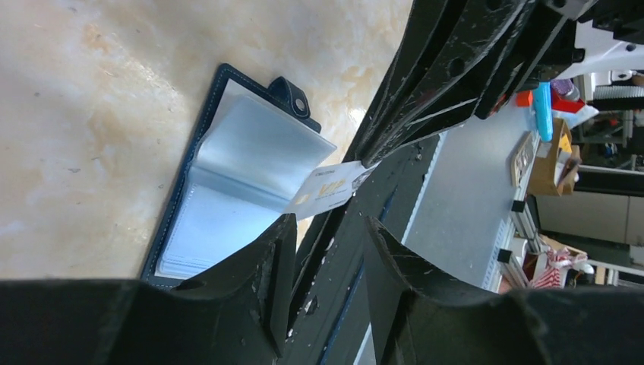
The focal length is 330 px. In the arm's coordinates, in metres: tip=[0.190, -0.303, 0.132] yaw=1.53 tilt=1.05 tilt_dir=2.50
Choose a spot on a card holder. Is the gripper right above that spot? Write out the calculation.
Card holder: at (258, 147)
Going straight down, the gripper lands at: (217, 202)
Gap right in the picture ≈ 0.026 m
Gap up in the picture ≈ 0.038 m
Picture right, in the arm's axes = (cos(yaw), sin(yaw)) = (cos(1.53), sin(1.53)) = (0.041, 0.999)
Picture up, in the arm's axes = (-sin(yaw), cos(yaw)) = (-0.999, 0.041)
Move = gap right · picture right + gap up · picture up = 0.026 · (0.041, 0.999) + 0.038 · (-0.999, 0.041) = (-0.037, 0.028) m
Goal = tip + move = (0.190, -0.303) + (-0.037, 0.028) = (0.153, -0.275) m
Distance to move = √((-0.037)² + 0.028²) = 0.046 m
Lined up (within 0.02 m)? 0.046 ≥ 0.02, so no
